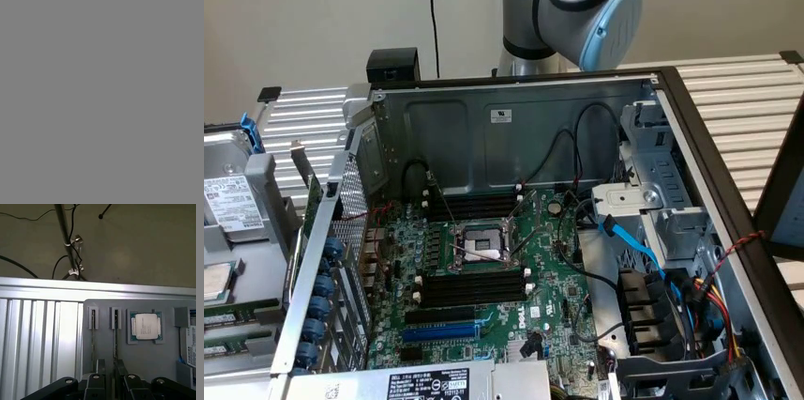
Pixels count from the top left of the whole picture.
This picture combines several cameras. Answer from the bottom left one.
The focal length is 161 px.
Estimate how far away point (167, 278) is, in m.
1.21
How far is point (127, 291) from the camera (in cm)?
28.8
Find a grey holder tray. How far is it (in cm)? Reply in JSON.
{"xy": [163, 355], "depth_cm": 27.5}
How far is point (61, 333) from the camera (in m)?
0.27
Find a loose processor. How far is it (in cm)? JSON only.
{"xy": [145, 327], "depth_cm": 26.3}
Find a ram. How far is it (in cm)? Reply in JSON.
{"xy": [115, 340], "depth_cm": 26.4}
